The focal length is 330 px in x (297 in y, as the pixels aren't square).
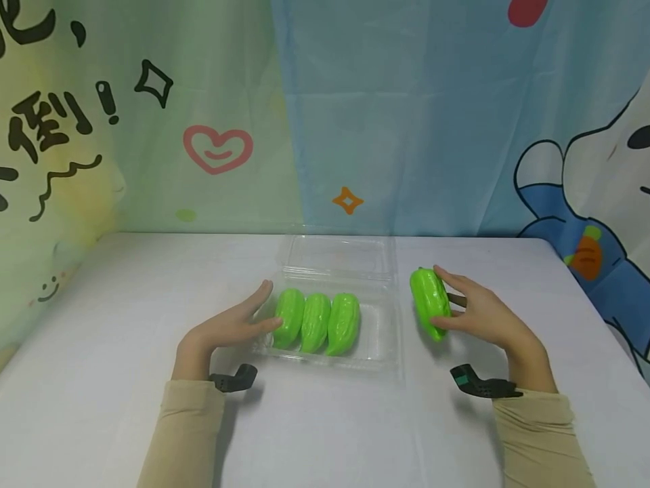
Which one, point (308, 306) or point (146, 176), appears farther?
point (146, 176)

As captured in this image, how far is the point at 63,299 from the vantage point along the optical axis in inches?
23.76

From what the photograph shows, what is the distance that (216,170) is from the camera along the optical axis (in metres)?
0.636

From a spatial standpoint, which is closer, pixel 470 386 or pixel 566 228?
pixel 470 386

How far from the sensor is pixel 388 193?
664mm

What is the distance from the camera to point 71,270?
64.2 cm

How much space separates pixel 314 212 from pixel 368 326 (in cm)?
28.5

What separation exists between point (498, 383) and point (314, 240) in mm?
430

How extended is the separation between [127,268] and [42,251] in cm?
14.5

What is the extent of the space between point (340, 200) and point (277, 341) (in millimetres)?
329

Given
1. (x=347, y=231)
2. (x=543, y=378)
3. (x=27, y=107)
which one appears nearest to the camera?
(x=543, y=378)

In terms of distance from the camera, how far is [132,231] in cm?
74.4

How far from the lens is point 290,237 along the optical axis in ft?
2.399

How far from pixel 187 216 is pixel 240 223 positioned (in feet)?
0.380

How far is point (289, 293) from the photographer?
0.575 metres

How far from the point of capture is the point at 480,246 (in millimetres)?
706

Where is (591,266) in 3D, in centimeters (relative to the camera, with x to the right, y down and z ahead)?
(51.9, 4.8, 69.2)

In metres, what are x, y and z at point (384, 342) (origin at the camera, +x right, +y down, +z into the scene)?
(0.098, 0.182, 0.562)

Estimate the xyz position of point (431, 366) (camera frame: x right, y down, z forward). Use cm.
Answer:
(16.7, 21.4, 53.7)

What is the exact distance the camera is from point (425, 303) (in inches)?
20.16

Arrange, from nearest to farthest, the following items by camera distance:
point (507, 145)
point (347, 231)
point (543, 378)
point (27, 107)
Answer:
point (543, 378) < point (27, 107) < point (507, 145) < point (347, 231)

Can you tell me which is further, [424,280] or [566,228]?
[566,228]

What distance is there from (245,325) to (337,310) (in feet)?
0.514
